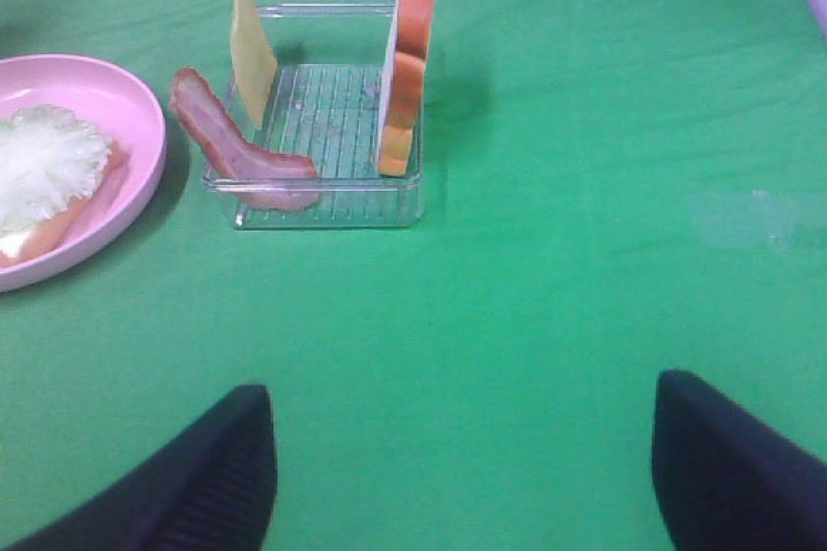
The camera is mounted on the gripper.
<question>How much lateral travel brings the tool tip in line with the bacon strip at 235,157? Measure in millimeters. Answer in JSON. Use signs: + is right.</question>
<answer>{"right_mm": -131}</answer>
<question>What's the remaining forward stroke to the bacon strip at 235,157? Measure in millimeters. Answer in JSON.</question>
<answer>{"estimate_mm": 339}</answer>
